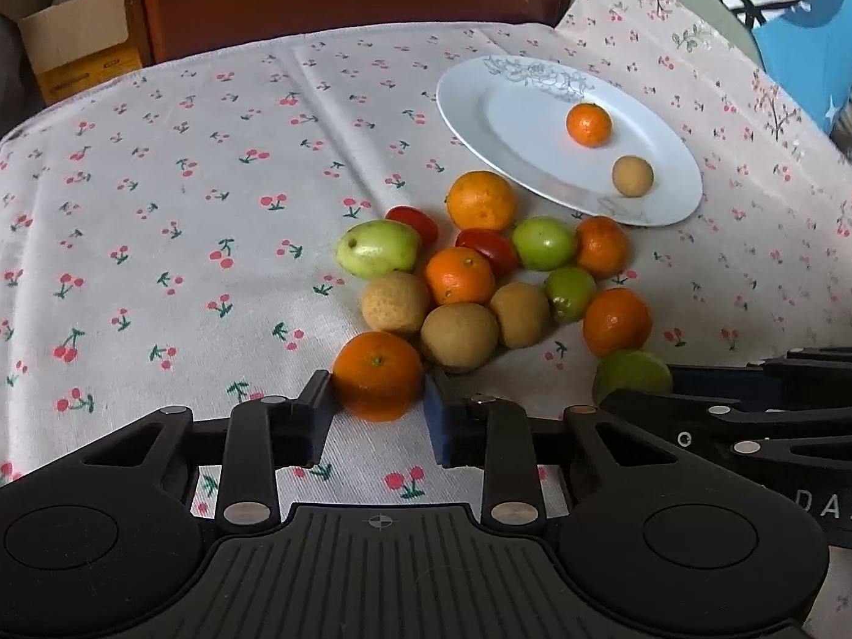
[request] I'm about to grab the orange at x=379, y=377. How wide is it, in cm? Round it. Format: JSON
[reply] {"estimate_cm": 3}
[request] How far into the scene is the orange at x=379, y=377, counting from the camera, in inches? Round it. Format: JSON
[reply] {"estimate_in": 6}
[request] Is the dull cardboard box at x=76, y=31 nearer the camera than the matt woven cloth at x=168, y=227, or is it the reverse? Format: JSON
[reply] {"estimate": "matt woven cloth"}
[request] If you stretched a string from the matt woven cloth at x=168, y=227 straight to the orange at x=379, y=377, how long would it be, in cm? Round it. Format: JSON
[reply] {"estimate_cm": 14}
